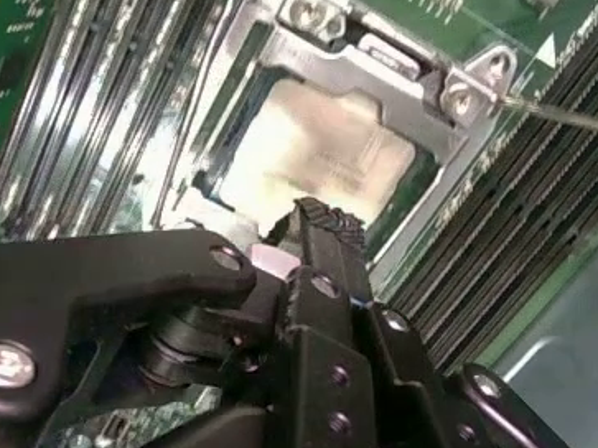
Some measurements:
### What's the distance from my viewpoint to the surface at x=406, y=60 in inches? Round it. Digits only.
7

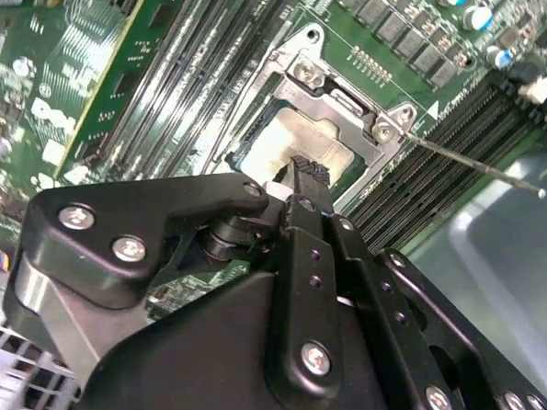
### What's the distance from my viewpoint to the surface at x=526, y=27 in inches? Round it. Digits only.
6

